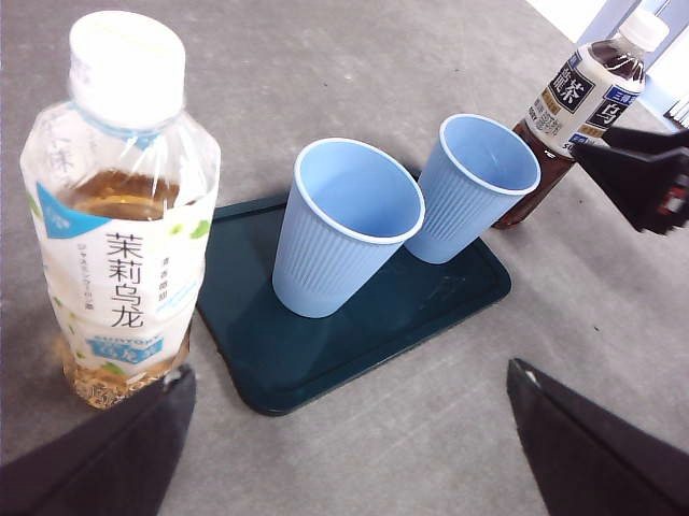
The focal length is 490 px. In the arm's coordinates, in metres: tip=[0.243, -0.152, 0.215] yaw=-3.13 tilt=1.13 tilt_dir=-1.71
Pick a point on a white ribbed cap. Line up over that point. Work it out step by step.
White ribbed cap: at (127, 58)
Where the gripper would land: below the image
Gap right in the image ≈ -0.074 m
Gap up in the image ≈ 0.069 m
Image right, in the arm's axes = (cos(yaw), sin(yaw)) = (cos(-3.13), sin(-3.13)) = (-1.000, -0.012)
Image up, in the arm's axes = (-sin(yaw), cos(yaw)) = (0.012, -1.000)
Move = gap right * image right + gap up * image up = -0.074 * (-1.000, -0.012) + 0.069 * (0.012, -1.000) = (0.075, -0.068) m
Goal = tip + move = (0.243, -0.152) + (0.075, -0.068) = (0.318, -0.220) m
Length of the move = sqrt(0.075^2 + (-0.068)^2) = 0.101 m
Lined up already (within 0.02 m)? 0.101 >= 0.02, so no
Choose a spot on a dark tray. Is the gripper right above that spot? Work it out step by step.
Dark tray: at (285, 359)
Where the gripper would land: below the image
Gap right in the image ≈ 0.008 m
Gap up in the image ≈ 0.111 m
Image right, in the arm's axes = (cos(yaw), sin(yaw)) = (cos(-3.13), sin(-3.13)) = (-1.000, -0.012)
Image up, in the arm's axes = (-sin(yaw), cos(yaw)) = (0.012, -1.000)
Move = gap right * image right + gap up * image up = 0.008 * (-1.000, -0.012) + 0.111 * (0.012, -1.000) = (-0.007, -0.111) m
Goal = tip + move = (0.243, -0.152) + (-0.007, -0.111) = (0.236, -0.263) m
Length of the move = sqrt((-0.007)^2 + (-0.111)^2) = 0.111 m
Lined up (within 0.02 m)? 0.111 >= 0.02, so no
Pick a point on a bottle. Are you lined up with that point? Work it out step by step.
Bottle: at (121, 169)
Where the gripper would land: below the image
Gap right in the image ≈ -0.074 m
Gap up in the image ≈ 0.061 m
Image right, in the arm's axes = (cos(yaw), sin(yaw)) = (cos(-3.13), sin(-3.13)) = (-1.000, -0.012)
Image up, in the arm's axes = (-sin(yaw), cos(yaw)) = (0.012, -1.000)
Move = gap right * image right + gap up * image up = -0.074 * (-1.000, -0.012) + 0.061 * (0.012, -1.000) = (0.075, -0.060) m
Goal = tip + move = (0.243, -0.152) + (0.075, -0.060) = (0.318, -0.212) m
Length of the move = sqrt(0.075^2 + (-0.060)^2) = 0.096 m
Lined up (within 0.02 m)? 0.096 >= 0.02, so no
